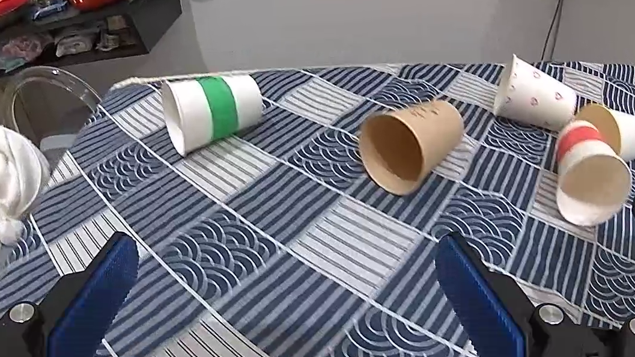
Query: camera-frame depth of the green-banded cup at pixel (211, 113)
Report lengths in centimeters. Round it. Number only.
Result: 34
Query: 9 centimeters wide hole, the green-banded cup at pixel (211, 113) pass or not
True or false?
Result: true
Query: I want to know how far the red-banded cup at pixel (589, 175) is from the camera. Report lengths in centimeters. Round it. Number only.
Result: 23
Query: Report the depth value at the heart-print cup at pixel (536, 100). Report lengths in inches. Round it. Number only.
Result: 13
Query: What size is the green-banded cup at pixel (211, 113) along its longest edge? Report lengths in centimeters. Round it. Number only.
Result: 10
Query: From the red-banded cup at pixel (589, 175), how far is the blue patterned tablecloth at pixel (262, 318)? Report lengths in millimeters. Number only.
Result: 287
